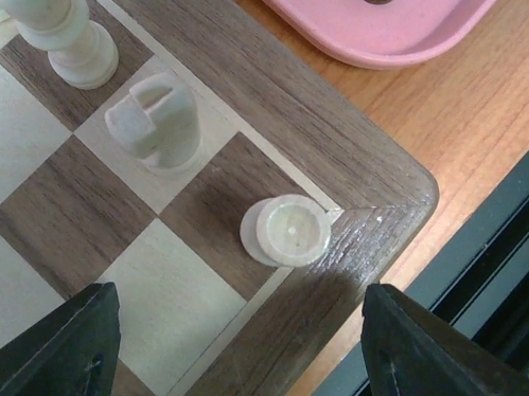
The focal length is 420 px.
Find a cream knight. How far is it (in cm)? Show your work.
Position in the image: (155, 122)
Edges: (131, 155), (195, 96)
Size in pixels = sqrt((195 - 131)**2 + (155 - 96)**2) = 87 px
Physical size ~ 1.5 cm
Depth = focal length * physical size / size in pixels = 420 * 1.5 / 87 = 7.2 cm
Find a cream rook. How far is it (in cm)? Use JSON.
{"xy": [287, 230], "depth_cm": 7.4}
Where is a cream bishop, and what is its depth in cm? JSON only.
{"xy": [53, 11], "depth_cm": 7.7}
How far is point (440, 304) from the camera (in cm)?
14.6
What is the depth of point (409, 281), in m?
0.127
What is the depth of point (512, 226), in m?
0.151
